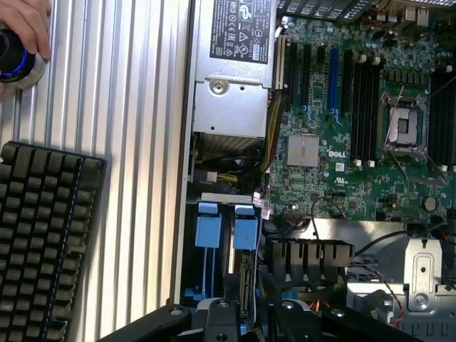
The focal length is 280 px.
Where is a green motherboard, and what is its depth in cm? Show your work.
Location: (390, 187)
Edge pixels: (360, 219), (367, 23)
Span in the image = sqrt((367 - 360)^2 + (219 - 23)^2) = 196 px
Actual span ≈ 28.5 cm
Distance = focal length * actual span / span in the image = 280 * 28.5 / 196 = 40.7 cm
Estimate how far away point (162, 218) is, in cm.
39.4
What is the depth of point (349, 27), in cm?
40.2
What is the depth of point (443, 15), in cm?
39.9
